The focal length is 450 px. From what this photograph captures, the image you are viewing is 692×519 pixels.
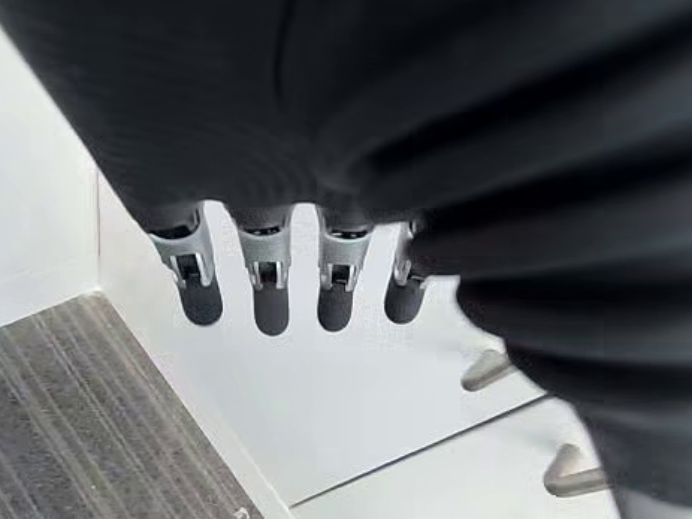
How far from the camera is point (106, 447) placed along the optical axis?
1.848 feet

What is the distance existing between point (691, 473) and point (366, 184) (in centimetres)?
6.3

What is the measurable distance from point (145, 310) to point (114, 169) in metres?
0.558

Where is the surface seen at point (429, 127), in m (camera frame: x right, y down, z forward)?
(0.011, -0.018, 0.063)

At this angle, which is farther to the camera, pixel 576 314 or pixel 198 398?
pixel 198 398

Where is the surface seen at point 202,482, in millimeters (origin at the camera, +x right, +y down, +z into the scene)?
(-196, 301, 591)

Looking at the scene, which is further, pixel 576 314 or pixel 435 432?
pixel 435 432

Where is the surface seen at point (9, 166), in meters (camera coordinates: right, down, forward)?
(-0.327, -0.090, 0.436)

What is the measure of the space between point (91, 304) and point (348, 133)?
683 mm

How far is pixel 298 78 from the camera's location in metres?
0.063

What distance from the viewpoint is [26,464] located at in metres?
0.518

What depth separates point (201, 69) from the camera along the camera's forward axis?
6.2 cm

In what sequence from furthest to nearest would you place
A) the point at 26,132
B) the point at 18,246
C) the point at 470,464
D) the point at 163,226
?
the point at 18,246, the point at 26,132, the point at 470,464, the point at 163,226

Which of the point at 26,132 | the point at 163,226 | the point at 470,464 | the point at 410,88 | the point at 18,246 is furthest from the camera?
the point at 18,246

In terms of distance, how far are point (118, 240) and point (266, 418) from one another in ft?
0.960

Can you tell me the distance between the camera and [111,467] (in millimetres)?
555

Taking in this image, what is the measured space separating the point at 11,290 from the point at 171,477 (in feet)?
1.039

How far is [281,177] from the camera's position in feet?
0.265

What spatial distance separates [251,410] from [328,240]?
1.369 ft

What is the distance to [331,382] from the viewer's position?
378 millimetres

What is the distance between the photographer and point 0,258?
0.532m

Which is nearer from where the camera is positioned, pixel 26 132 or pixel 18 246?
pixel 26 132

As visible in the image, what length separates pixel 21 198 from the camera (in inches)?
19.07
